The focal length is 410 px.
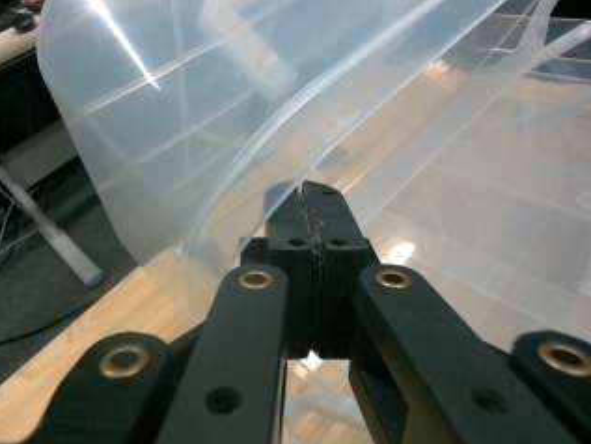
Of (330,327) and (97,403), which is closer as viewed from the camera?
(97,403)

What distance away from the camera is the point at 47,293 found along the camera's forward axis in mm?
1366

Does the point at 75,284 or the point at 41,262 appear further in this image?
the point at 41,262

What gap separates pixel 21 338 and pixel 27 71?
2.795 feet

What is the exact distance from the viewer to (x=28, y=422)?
1.092ft

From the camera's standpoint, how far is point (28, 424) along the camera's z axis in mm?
332

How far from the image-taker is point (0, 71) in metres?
0.840

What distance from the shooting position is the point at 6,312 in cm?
133.7

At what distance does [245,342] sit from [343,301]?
0.034m

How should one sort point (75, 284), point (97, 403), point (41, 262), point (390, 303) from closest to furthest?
point (97, 403) < point (390, 303) < point (75, 284) < point (41, 262)

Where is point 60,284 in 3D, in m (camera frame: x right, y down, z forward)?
(-0.839, 0.223, 1.388)

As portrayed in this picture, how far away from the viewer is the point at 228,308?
7.0 centimetres

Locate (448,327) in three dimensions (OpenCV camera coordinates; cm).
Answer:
(2.4, 1.7, 6.5)

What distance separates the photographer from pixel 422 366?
2.25 inches

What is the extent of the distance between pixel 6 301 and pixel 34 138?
0.594 m

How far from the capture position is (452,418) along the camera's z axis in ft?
0.161

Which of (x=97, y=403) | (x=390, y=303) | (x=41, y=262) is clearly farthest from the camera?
(x=41, y=262)

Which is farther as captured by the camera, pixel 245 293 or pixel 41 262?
pixel 41 262

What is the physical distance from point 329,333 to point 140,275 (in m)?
0.383

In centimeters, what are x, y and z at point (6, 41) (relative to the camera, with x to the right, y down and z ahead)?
(-73.0, -45.5, 97.1)

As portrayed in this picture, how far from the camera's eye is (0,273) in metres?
1.477

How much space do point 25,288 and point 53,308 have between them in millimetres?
195
